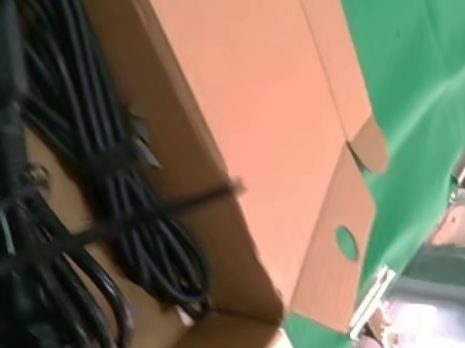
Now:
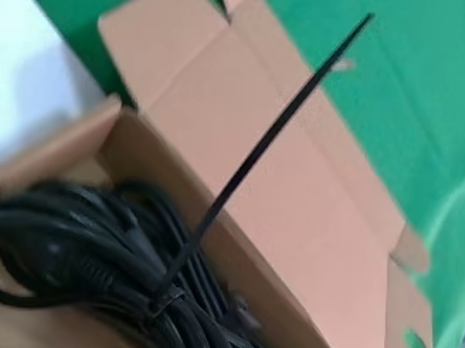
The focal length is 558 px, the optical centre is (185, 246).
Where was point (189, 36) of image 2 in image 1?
out of view
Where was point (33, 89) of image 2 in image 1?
out of view
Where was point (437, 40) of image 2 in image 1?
out of view
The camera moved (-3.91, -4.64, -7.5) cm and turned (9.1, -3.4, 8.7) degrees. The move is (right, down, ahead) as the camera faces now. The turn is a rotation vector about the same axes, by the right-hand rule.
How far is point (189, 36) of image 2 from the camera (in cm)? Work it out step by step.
Same point in image 1: out of view, so can't triangulate
Estimated depth ≈ 36.7 cm
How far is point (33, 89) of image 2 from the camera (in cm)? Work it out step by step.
Same point in image 1: out of view, so can't triangulate
Estimated depth ≈ 30.0 cm
